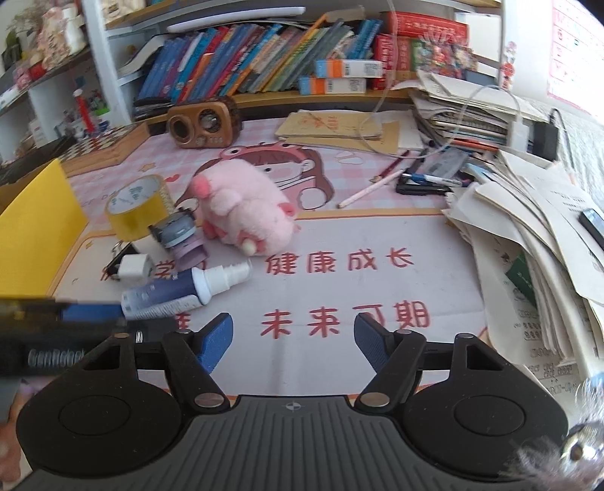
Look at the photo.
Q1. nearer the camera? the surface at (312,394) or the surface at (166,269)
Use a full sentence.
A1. Looking at the surface at (312,394) and the surface at (166,269), what sits nearer the lens is the surface at (312,394).

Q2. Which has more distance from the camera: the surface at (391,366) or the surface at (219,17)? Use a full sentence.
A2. Ranking the surface at (219,17) and the surface at (391,366) by depth, the farther comes out as the surface at (219,17).

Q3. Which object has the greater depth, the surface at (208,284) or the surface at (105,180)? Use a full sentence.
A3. Of the surface at (208,284) and the surface at (105,180), the one sitting further away is the surface at (105,180).

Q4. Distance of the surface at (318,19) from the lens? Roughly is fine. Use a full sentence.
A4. In this image, the depth of the surface at (318,19) is roughly 0.50 m.

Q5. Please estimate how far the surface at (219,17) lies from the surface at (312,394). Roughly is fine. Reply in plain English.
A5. Straight-line distance, the surface at (219,17) to the surface at (312,394): 0.69 m.

